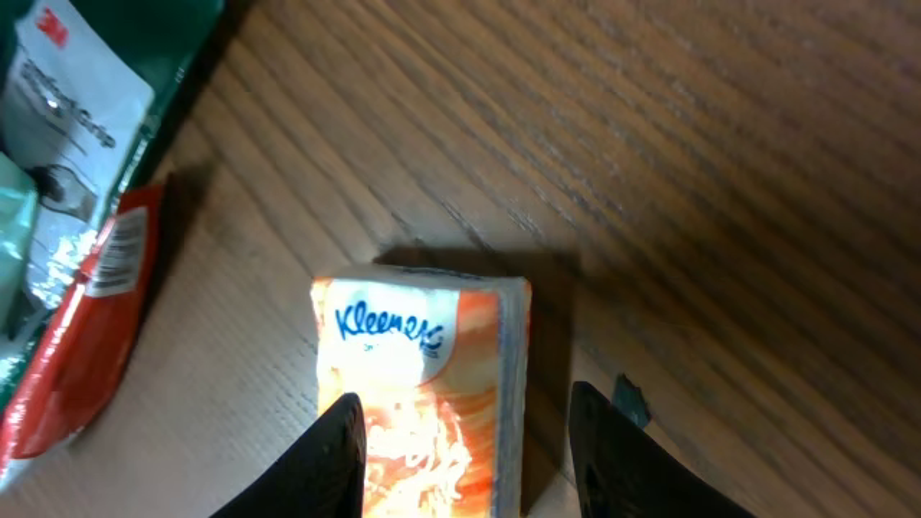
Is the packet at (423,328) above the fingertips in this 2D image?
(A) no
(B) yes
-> (B) yes
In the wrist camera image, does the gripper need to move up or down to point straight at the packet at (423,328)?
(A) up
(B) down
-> (A) up
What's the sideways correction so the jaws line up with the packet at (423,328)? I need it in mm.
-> 7 millimetres to the left.
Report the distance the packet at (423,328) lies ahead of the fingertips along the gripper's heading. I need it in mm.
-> 17 millimetres.
